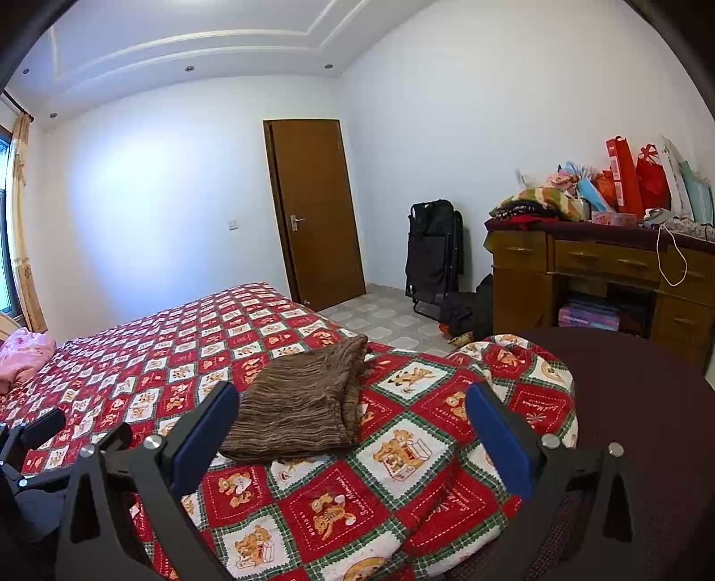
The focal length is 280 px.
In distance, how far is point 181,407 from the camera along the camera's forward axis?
37.5cm

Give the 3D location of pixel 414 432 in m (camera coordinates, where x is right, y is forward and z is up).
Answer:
(0.055, 0.216, -0.114)

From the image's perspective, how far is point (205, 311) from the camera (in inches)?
36.31

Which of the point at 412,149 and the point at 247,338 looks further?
the point at 412,149

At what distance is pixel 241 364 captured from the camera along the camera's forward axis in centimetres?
51.0

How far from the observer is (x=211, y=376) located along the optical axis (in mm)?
473

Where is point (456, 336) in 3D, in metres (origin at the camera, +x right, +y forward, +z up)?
(0.583, 1.435, -0.188)

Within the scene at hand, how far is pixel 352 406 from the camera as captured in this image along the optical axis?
0.861 feet

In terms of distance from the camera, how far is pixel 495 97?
1139 millimetres

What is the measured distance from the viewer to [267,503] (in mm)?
189

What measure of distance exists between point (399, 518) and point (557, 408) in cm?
18.3

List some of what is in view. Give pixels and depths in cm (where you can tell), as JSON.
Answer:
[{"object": "brown door", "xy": [315, 210], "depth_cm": 241.7}, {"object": "cluttered wooden desk", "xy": [599, 268]}]

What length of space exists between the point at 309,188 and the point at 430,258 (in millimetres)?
1314

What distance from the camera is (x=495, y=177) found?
138.2 centimetres

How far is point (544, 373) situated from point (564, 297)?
85.8cm

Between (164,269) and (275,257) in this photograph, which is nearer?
(164,269)

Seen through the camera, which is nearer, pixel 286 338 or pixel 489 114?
pixel 286 338

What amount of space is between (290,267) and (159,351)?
186.7cm
